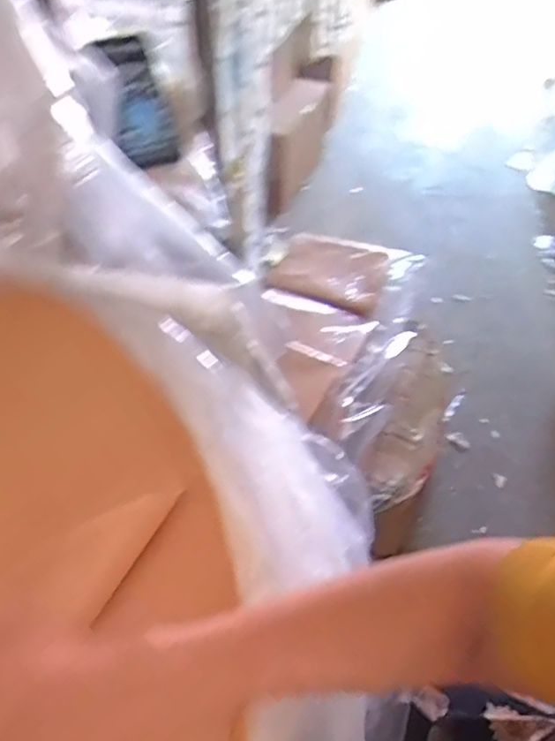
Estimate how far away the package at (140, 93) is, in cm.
78.1
